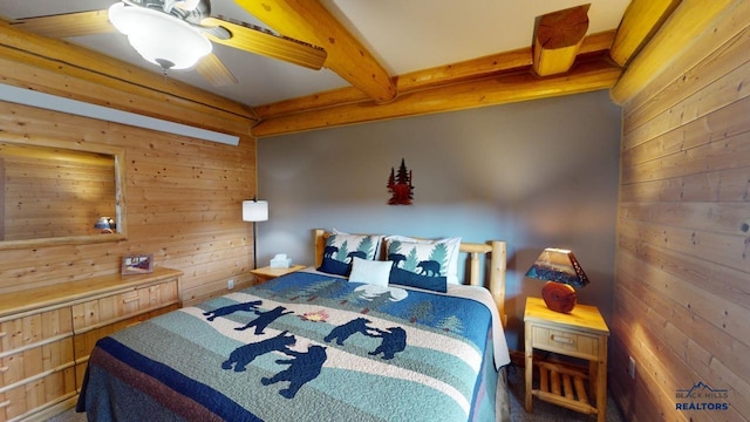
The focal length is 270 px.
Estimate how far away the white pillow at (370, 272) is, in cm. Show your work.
Endpoints: (351, 269), (390, 274)
Actual size ~ 33.5 cm
Apparent size = sqrt((390 - 351)**2 + (274 - 269)**2) = 39 px
Depth = focal length * actual size / apparent size = 270 * 33.5 / 39 = 231.9 cm
